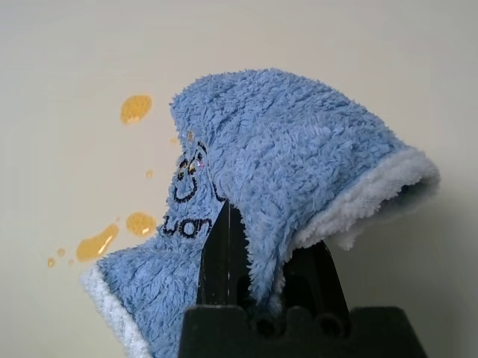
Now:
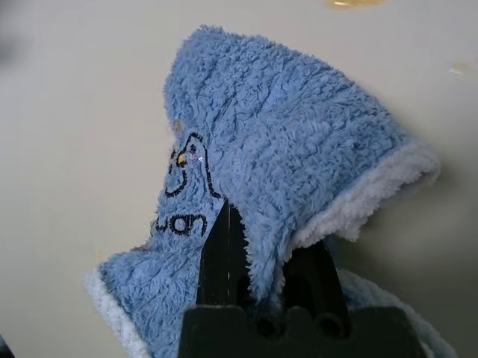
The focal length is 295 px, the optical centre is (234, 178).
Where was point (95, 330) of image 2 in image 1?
[15, 339]
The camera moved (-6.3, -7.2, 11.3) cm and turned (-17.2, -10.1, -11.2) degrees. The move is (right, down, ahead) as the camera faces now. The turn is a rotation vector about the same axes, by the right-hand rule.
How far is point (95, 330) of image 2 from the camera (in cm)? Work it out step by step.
Match in image 1: (15, 339)
Lens distortion: small
Without the rotation = (15, 339) rotated by (17.2, 10.1, 11.2) degrees = (87, 196)
Parallax in y = 196 - 330 = -134 px
Pixels from centre = 196 - 178 = 18 px
Depth = (focal length * move down - pixels from centre * move ahead) / parallax = (295 * (-7.2) - 18 * 11.3) / (-134) = (-2124 - 203.4) / (-134) = -2327.4 / (-134) = 17.4 cm
